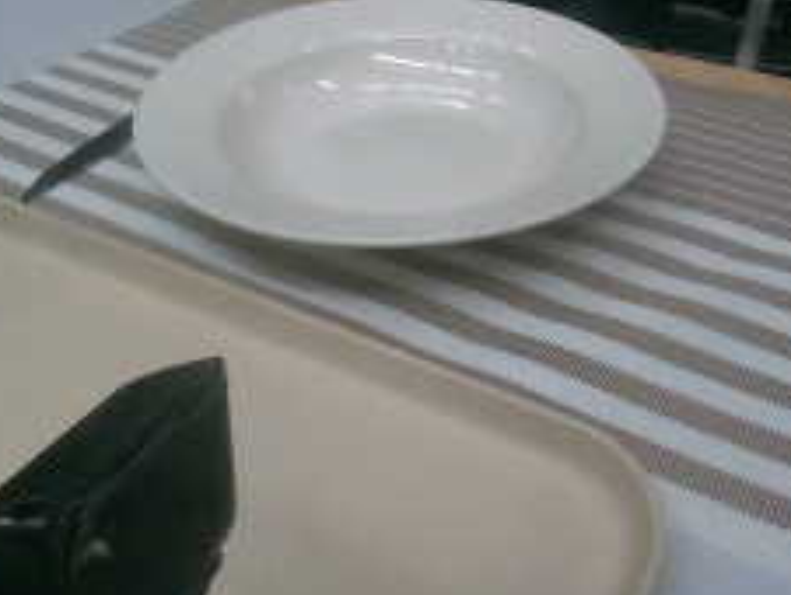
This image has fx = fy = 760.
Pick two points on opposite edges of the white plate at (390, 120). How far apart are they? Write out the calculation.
Actual span ~ 20.5 cm
Opposite edges: (138, 122), (663, 122)
Apparent span = 663 - 138 = 525 px
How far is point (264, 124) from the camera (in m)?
0.334
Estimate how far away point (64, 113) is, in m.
0.370
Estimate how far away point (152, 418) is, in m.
0.075
